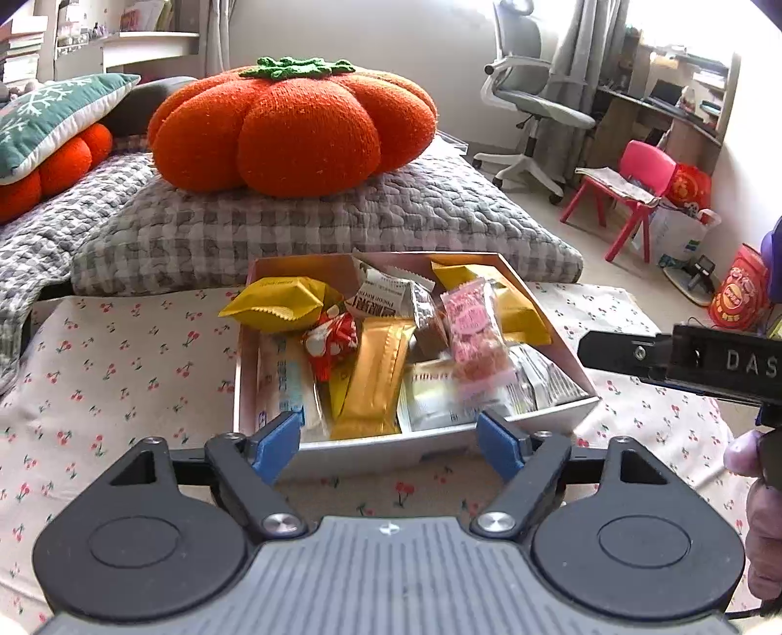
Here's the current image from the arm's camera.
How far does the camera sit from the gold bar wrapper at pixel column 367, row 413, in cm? About 22.3 centimeters from the camera.
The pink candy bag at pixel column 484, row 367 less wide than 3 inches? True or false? true
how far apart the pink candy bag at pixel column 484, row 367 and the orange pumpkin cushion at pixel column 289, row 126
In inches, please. approx 10.4 inches
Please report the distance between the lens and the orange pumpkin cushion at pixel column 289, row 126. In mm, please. I'd say 284 millimeters.
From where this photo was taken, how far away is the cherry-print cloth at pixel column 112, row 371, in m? Depth: 0.257 meters.
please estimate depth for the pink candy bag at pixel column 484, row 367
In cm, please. Looks like 22.2 centimeters.
